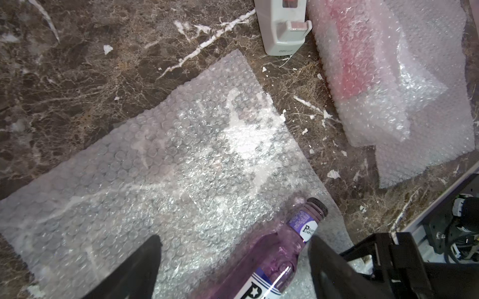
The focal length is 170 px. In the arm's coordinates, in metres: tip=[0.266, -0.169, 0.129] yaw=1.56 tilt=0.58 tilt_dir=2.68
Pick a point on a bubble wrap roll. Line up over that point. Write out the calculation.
Bubble wrap roll: at (202, 167)
Where the gripper would land: (207, 197)
Error right in the image ≈ -0.006 m
Error up in the image ≈ 0.035 m
Image right, in the arm's axes = (cos(yaw), sin(yaw)) = (cos(1.56), sin(1.56)) = (0.011, 1.000)
Image up, in the arm's axes = (-sin(yaw), cos(yaw)) = (-1.000, 0.011)
Move = error right * image right + error up * image up = -0.006 * (0.011, 1.000) + 0.035 * (-1.000, 0.011) = (-0.035, -0.006) m
Target = tip + move = (0.266, -0.169) + (-0.035, -0.006) = (0.231, -0.175) m
Distance to move = sqrt((-0.035)^2 + (-0.006)^2) = 0.036 m
Already lined up (within 0.02 m)? 0.036 >= 0.02, so no
